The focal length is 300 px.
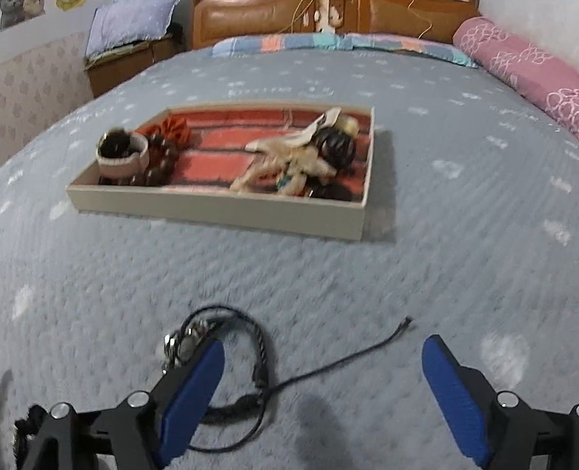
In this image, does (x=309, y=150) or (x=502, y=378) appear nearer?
(x=502, y=378)

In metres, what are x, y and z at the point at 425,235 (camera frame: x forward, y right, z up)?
(0.223, 0.107, 0.001)

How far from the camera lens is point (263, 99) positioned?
53.7cm

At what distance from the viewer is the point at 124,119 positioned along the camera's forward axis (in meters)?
0.572

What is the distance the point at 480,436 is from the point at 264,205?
0.195 metres

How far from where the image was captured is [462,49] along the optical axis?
1.147 m

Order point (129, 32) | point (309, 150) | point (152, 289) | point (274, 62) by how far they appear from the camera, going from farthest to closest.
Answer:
point (129, 32), point (274, 62), point (309, 150), point (152, 289)

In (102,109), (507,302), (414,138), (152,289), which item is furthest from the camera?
(102,109)

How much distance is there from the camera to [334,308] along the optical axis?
18.1 cm

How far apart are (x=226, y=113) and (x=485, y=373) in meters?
0.447

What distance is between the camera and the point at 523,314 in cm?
15.5

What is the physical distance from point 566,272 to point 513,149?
10.22 inches

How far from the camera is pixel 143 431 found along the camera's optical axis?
6.2 cm

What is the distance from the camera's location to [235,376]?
15.2cm

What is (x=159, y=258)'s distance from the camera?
8.88 inches

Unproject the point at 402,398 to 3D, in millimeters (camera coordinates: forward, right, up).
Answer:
(132, 57, -85)

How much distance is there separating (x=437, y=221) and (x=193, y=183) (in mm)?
241

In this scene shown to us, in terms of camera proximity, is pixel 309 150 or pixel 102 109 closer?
pixel 309 150

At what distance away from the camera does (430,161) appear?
12.39 inches

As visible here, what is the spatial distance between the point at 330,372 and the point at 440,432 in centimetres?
6.9

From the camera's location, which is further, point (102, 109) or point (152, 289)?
point (102, 109)

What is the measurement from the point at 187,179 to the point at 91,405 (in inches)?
9.49

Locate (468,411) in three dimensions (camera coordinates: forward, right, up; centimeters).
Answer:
(6.5, 5.1, -5.1)
